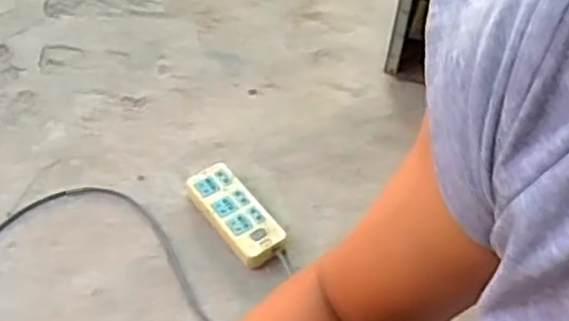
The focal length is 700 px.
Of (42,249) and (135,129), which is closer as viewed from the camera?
(42,249)

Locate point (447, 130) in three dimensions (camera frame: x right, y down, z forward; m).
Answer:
(0.067, -0.012, 0.296)

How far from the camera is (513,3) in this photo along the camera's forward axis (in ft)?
0.840

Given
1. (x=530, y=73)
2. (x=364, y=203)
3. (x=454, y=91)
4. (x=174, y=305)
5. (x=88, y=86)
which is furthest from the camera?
(x=88, y=86)

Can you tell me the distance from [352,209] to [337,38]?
0.419 m

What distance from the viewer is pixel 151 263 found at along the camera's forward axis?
3.551 feet

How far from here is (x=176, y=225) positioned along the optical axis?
1.122 metres

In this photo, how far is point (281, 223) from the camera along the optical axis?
1.126 metres

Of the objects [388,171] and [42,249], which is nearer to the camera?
[42,249]

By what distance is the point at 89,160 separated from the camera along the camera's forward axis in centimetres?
120.8

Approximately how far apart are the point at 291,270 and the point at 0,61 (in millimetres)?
720

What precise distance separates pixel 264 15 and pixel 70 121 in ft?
1.561

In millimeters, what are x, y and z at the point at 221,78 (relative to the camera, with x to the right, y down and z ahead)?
(-122, -156, 1345)

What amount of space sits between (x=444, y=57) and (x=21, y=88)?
115.8 centimetres

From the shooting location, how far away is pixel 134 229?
1107mm

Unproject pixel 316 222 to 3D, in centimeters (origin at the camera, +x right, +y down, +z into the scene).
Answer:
(5.2, 10.2, 114.0)

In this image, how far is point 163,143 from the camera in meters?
1.218

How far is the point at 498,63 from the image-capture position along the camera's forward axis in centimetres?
26.0

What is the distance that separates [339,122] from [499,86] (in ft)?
3.382

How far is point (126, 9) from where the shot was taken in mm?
1483

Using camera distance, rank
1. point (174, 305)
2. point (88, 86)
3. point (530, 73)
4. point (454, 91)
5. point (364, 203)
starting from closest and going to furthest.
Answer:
point (530, 73), point (454, 91), point (174, 305), point (364, 203), point (88, 86)

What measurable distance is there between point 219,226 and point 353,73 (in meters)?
0.449

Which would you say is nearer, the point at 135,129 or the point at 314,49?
the point at 135,129
